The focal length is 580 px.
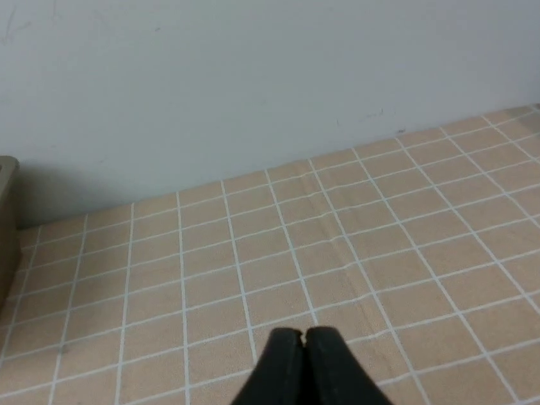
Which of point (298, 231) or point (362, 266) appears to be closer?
point (362, 266)

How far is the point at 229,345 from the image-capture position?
1.351 feet

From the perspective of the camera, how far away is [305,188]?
575 millimetres

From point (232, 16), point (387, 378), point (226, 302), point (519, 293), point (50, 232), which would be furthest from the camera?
point (50, 232)

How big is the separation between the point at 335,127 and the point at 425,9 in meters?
0.143

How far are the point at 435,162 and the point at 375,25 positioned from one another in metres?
0.145

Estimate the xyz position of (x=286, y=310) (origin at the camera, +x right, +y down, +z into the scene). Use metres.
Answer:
(0.012, 0.081, 0.430)

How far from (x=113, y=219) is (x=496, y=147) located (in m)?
0.390

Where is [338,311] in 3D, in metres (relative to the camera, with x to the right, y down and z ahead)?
(0.050, 0.079, 0.418)

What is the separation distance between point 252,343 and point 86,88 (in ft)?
0.983

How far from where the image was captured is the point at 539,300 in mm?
388

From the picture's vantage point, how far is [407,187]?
0.538 metres

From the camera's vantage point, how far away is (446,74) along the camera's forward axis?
0.601m

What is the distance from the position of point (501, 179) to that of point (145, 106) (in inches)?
13.47

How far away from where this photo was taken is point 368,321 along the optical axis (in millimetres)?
404

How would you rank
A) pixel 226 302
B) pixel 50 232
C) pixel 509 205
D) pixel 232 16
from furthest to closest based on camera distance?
pixel 50 232, pixel 232 16, pixel 509 205, pixel 226 302

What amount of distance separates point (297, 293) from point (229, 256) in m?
0.084

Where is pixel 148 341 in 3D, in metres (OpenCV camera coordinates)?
(-0.091, 0.104, 0.433)

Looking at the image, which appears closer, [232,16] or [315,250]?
[315,250]

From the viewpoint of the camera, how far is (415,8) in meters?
0.560

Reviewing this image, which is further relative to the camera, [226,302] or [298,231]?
[298,231]

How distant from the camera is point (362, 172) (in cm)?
57.8

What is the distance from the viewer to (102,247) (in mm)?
559
